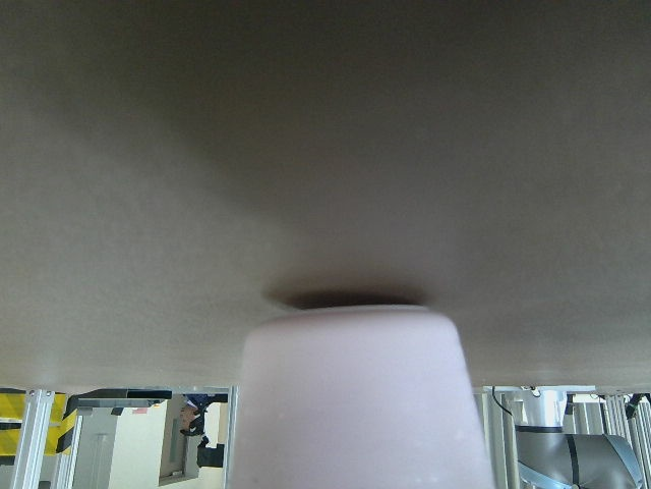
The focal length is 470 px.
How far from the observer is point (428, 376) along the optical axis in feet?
0.344

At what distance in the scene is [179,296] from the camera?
0.117m

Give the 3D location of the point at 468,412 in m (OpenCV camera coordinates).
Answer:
(0.033, 0.038, 0.110)

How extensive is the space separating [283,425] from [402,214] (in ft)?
0.176

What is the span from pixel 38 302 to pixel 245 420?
0.212 ft

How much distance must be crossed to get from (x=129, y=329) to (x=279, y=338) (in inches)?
3.24

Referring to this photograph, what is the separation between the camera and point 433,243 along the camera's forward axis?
0.079m

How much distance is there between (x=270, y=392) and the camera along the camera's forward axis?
101 millimetres

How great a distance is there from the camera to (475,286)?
0.348ft

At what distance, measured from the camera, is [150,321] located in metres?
0.149

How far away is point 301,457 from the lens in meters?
0.092

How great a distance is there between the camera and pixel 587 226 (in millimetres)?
72

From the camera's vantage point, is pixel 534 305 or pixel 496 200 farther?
pixel 534 305

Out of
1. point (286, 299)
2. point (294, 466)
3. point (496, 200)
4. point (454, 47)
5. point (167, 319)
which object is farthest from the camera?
point (167, 319)

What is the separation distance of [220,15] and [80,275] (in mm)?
82

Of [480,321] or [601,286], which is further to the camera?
[480,321]

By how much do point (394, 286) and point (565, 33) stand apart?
7.5cm

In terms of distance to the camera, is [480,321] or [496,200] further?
[480,321]

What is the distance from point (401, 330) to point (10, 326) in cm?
13.8

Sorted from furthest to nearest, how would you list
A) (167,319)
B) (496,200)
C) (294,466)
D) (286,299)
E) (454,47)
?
(167,319) > (286,299) > (294,466) > (496,200) > (454,47)

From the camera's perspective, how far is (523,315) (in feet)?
0.453

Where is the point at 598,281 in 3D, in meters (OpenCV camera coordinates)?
(0.059, 0.007, 0.102)

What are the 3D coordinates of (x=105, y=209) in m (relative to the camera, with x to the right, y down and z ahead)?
(-0.031, -0.005, 0.066)
